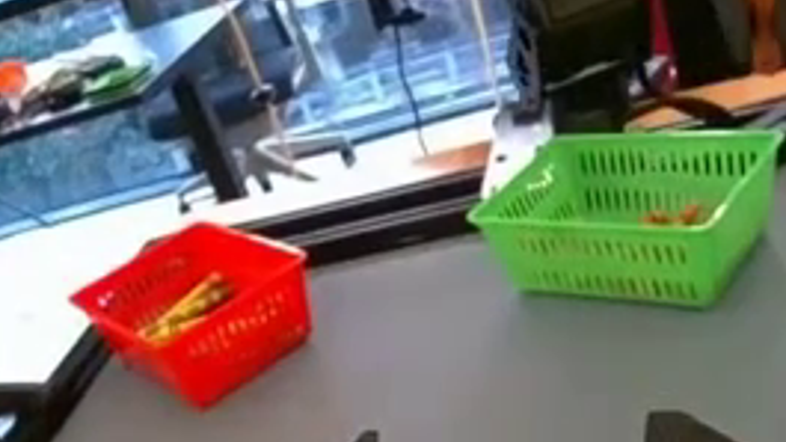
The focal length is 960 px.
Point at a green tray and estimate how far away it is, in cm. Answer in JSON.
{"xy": [562, 226], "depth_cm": 53.3}
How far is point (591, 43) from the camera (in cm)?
59.5
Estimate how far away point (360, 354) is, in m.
0.58
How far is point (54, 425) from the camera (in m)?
0.61
